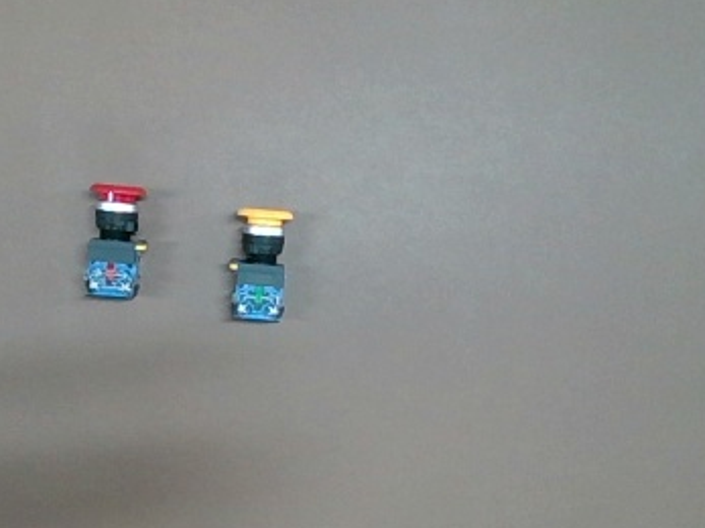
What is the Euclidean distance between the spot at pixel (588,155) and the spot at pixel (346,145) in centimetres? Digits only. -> 17.6
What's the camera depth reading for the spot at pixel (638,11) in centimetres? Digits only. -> 60.0
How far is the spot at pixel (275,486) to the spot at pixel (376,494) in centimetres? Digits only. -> 7.6
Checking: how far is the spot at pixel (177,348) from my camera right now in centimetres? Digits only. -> 55.7
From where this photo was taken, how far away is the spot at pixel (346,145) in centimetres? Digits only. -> 57.2
